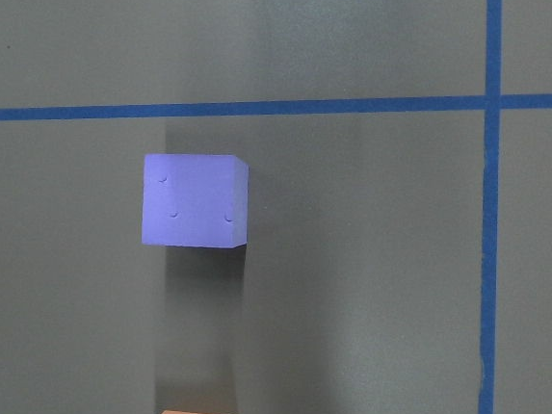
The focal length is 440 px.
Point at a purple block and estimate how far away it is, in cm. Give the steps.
Position in the image: (196, 194)
Edges: (193, 245), (196, 155)
Size in the image = √((196 - 193)² + (245 - 155)²) = 90 px
True size ≈ 5.8 cm
Depth = focal length · true size / size in the image = 440 · 5.8 / 90 = 28.4 cm
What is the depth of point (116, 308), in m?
0.360
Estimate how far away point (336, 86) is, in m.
0.331
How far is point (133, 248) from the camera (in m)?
0.357
